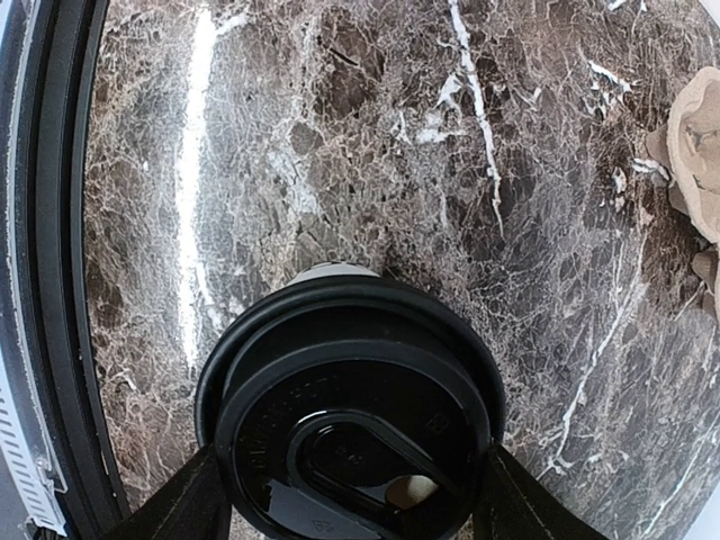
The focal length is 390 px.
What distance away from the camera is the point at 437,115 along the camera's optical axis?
0.191 m

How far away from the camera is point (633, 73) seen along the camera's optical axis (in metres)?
0.190

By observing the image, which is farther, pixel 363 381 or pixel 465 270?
pixel 465 270

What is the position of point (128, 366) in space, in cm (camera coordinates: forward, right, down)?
(20.7, -13.6, 5.9)

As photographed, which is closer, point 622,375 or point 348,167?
point 348,167

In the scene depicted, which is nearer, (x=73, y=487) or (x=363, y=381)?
(x=363, y=381)

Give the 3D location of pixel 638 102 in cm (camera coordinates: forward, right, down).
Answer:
(19.5, 19.8, -11.5)

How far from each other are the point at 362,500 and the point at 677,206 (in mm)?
280

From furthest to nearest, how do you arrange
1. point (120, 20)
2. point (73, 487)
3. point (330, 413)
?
point (73, 487), point (120, 20), point (330, 413)

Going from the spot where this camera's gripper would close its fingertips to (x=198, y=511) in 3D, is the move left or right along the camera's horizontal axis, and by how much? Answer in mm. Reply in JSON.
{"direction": "left", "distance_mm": 34}

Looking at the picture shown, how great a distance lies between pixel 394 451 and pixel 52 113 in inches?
9.81

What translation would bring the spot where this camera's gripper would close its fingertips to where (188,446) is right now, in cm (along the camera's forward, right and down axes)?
(12.7, -10.6, 6.3)

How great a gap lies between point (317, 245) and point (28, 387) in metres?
0.235

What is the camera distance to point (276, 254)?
20.0cm

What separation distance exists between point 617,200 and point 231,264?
0.242m

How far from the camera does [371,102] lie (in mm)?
187

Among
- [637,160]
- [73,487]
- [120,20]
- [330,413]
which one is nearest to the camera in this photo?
[330,413]

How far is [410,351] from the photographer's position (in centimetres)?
8.1

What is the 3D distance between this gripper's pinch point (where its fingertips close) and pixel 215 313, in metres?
0.136

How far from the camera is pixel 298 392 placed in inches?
3.23

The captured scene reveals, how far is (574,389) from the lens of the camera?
23.5 cm

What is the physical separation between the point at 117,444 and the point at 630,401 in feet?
1.288

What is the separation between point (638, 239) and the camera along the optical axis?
0.215m

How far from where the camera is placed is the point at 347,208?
198 mm

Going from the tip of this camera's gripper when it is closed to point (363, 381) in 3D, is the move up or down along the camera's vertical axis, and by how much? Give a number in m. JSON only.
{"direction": "up", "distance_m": 0.027}

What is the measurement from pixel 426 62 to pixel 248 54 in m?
0.095

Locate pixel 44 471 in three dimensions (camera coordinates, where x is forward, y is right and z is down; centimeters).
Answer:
(21.3, -24.6, 16.2)
